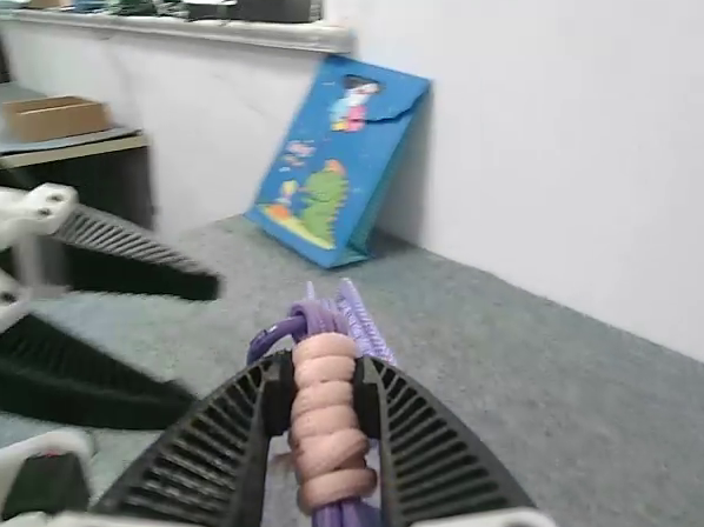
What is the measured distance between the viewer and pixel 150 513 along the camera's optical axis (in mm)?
75

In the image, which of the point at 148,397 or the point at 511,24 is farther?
the point at 511,24

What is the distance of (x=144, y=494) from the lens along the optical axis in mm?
79

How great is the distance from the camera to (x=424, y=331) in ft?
1.800

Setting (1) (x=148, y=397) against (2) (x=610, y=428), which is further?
(2) (x=610, y=428)

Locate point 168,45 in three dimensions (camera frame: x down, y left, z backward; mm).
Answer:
(-449, 376, -1100)

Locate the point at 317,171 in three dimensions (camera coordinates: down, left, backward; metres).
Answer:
(-0.124, 0.047, -0.712)

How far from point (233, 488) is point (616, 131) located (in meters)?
0.527

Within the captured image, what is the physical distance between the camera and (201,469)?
0.086m

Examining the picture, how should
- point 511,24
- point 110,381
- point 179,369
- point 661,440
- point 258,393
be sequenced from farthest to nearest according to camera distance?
point 511,24
point 179,369
point 661,440
point 110,381
point 258,393

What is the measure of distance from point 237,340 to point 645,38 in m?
0.467

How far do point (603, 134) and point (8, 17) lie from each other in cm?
198.8

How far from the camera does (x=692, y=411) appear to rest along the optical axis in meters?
0.448

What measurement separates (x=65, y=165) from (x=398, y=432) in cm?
157.4

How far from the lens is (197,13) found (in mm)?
971

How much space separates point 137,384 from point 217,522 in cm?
9.4

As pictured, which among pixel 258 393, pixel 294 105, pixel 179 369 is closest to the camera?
pixel 258 393

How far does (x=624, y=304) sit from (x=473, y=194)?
0.208 meters

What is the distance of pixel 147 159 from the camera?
4.459 feet

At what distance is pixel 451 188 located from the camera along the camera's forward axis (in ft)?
2.195

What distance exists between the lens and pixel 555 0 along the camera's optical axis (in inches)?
20.08

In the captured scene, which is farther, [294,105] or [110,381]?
[294,105]

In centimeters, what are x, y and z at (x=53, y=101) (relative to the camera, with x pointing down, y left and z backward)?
(-42.4, 78.0, -140.5)
